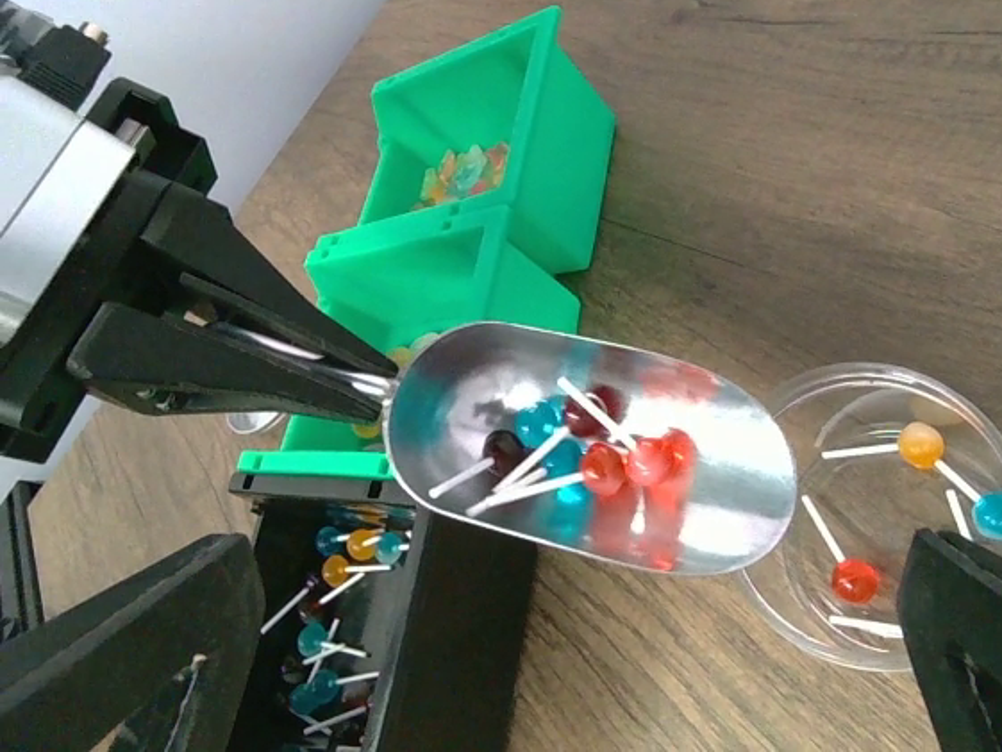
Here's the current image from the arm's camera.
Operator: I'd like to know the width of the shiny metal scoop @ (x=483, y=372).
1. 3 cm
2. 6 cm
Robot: 2. 6 cm
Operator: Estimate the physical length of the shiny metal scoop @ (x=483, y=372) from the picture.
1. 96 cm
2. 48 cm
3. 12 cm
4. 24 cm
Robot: 3. 12 cm
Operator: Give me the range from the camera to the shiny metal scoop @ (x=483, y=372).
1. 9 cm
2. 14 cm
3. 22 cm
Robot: 3. 22 cm
